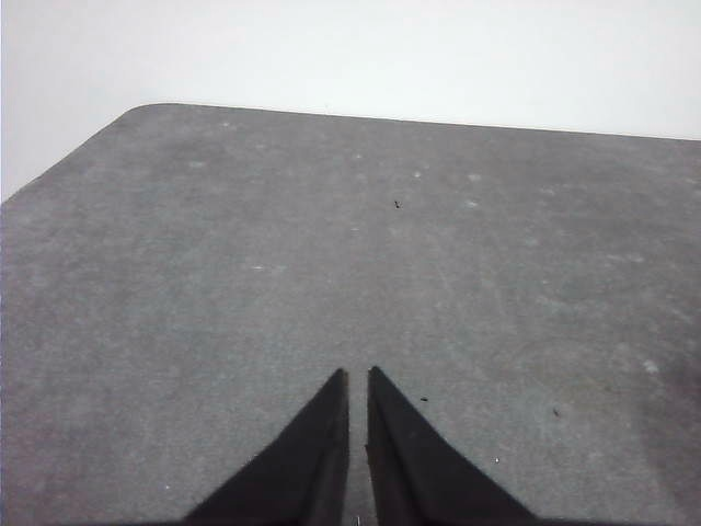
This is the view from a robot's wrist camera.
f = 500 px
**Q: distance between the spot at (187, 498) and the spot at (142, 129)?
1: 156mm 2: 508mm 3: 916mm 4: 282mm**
2: 508mm

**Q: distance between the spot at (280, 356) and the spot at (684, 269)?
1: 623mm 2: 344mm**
2: 344mm

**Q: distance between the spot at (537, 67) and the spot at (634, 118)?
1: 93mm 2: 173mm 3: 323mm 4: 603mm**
2: 173mm

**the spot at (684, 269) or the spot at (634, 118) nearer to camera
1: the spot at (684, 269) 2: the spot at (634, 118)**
1: the spot at (684, 269)

